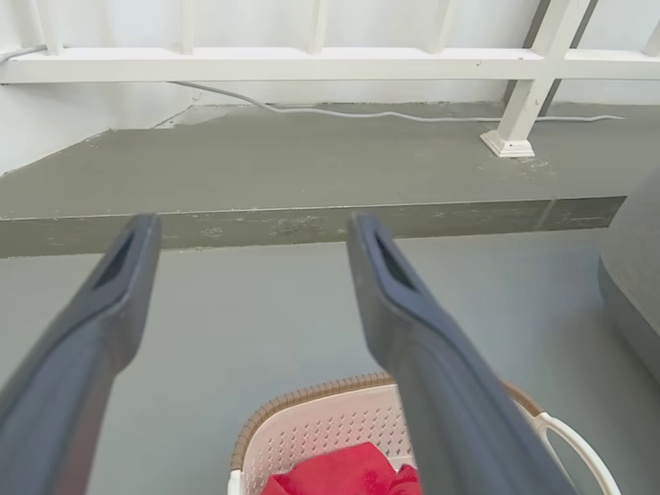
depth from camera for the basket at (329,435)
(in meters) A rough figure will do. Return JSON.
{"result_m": 0.49}

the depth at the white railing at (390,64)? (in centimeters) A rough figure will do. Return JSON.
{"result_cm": 74}

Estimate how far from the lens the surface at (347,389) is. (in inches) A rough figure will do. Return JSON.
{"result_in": 18}

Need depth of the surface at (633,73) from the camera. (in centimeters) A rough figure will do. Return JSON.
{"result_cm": 87}

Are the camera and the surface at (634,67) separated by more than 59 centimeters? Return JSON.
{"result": true}

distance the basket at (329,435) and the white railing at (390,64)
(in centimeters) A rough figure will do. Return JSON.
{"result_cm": 54}

